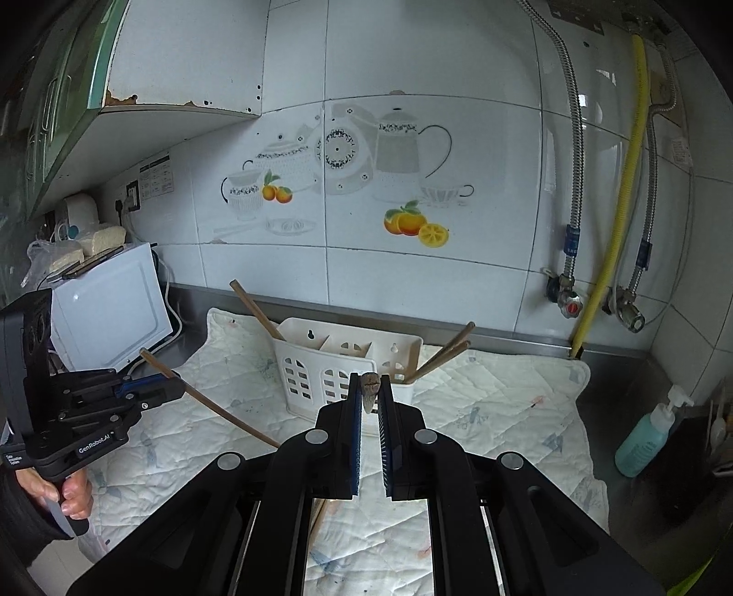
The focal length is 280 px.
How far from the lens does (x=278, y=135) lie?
39.5 centimetres

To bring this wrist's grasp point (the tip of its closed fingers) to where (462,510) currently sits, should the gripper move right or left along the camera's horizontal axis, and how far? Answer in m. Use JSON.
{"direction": "right", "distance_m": 0.020}

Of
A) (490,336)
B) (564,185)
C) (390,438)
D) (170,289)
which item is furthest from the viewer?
(170,289)

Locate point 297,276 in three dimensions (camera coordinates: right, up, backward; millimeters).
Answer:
(-126, 65, -510)

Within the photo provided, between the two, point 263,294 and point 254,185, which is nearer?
point 254,185

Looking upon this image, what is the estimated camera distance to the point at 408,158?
36.2 centimetres

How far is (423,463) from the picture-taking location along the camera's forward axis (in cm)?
7.0

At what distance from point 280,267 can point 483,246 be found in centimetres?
36.0

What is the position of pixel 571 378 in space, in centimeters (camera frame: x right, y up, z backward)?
(35.6, -11.5, -38.2)

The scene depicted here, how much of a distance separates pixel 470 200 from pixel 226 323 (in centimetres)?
53.5

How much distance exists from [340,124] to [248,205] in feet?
0.747

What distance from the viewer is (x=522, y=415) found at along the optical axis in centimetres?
39.7

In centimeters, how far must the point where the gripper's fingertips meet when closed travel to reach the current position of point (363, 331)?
25.5

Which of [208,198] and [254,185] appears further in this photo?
[208,198]

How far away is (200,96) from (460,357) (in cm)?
56.4

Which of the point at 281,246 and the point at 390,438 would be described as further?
the point at 281,246

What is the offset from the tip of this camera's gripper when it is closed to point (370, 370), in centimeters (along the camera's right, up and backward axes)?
(0.4, -3.3, -20.0)

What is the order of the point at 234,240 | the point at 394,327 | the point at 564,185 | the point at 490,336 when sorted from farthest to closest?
the point at 234,240, the point at 394,327, the point at 490,336, the point at 564,185

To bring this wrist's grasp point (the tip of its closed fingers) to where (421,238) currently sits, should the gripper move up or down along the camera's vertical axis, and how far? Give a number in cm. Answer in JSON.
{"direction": "up", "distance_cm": 14.8}

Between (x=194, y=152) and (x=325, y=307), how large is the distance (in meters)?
0.450

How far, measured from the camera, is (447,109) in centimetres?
31.1

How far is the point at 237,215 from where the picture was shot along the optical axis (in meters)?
0.489

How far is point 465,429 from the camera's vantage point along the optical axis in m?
0.386

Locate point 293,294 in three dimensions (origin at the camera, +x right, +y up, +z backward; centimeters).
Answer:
(-13.8, 3.4, -53.0)

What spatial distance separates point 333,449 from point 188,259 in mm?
684

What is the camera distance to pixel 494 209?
35.7 centimetres

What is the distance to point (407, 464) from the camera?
0.069 metres
